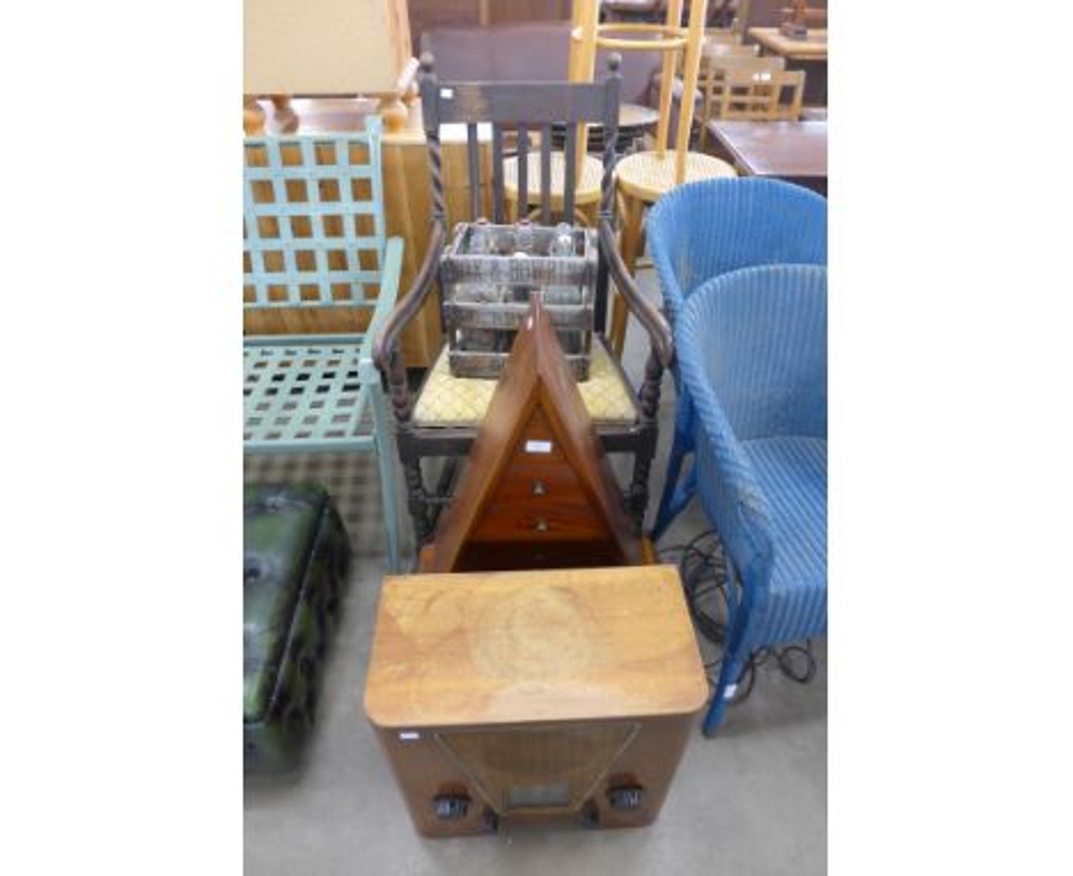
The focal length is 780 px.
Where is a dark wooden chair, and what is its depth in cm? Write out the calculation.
Pixel: (471, 395)
Edge pixels: (425, 542), (530, 83)
Apparent span = √((530 − 425)² + (542 − 83)²) = 471 px
Actual span ≈ 94.8 cm
Distance = focal length × actual span ÷ apparent span = 780 × 94.8 ÷ 471 = 157.0 cm
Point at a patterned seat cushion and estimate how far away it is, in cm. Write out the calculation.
Pixel: (480, 390)
Edge pixels: (418, 400), (631, 390)
Apparent span = √((631 − 418)² + (400 − 390)²) = 213 px
Actual span ≈ 42.7 cm
Distance = focal length × actual span ÷ apparent span = 780 × 42.7 ÷ 213 = 156.4 cm
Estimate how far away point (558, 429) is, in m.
1.215
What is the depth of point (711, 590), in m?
1.769
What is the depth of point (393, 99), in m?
1.922
